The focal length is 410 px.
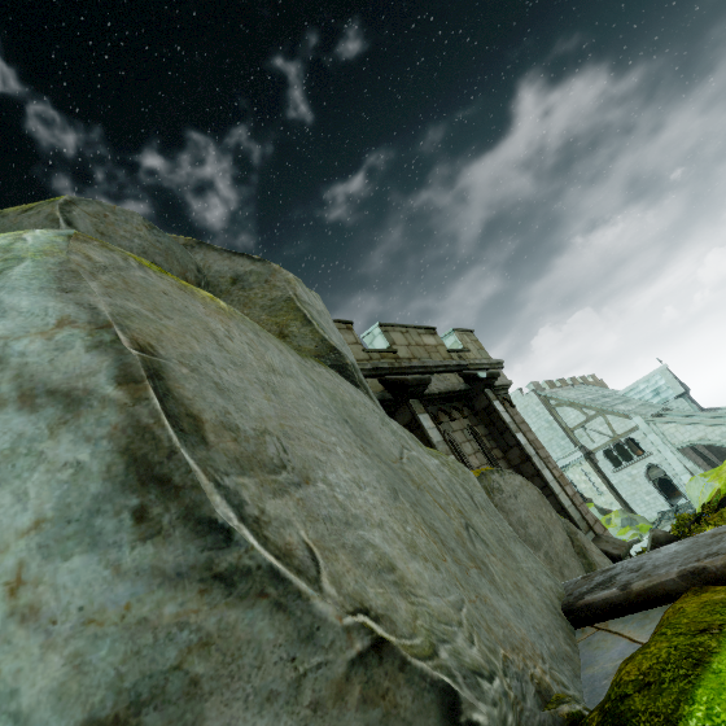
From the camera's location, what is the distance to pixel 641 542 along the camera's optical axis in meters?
26.8

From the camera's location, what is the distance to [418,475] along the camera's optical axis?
268cm

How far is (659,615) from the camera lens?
8.02 feet

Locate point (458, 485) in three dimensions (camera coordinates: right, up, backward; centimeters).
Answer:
(74, -96, -324)

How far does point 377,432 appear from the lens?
8.99ft

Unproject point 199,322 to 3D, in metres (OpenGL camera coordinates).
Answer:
(-0.68, 0.17, -1.70)

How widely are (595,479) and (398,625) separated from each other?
4031 cm

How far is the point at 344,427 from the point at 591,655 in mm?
1960

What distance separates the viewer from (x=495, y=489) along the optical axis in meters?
5.65

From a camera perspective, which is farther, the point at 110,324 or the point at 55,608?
the point at 110,324

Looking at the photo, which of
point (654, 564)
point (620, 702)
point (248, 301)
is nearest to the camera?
point (620, 702)

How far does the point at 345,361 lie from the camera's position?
11.2ft

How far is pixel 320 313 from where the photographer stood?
4628mm

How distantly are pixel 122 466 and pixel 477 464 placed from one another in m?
8.69

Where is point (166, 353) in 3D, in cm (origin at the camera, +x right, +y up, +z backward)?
(-63, 3, -131)

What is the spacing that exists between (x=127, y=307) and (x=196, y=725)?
1.17 meters

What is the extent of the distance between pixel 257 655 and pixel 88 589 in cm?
40

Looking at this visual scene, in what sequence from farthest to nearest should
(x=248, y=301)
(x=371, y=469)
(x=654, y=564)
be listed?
1. (x=248, y=301)
2. (x=654, y=564)
3. (x=371, y=469)

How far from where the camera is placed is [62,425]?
1011mm

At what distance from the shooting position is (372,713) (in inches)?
38.4

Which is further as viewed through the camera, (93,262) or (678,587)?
(678,587)

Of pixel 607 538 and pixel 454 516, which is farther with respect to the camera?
pixel 607 538

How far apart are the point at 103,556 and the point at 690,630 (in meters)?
1.94
